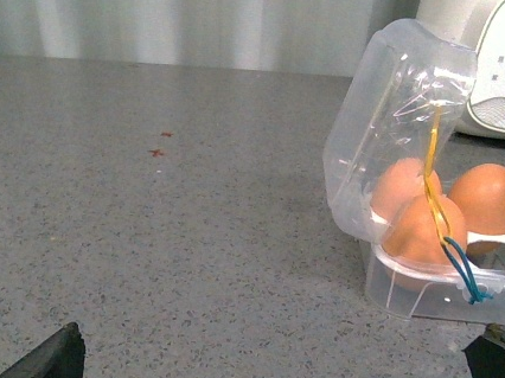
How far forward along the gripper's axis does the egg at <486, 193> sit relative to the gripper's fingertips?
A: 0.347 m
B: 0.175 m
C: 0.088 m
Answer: B: 0.175 m
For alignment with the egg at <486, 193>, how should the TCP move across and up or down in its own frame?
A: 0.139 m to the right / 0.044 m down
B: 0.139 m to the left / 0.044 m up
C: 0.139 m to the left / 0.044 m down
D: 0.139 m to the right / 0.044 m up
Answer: A: 0.139 m to the right / 0.044 m down
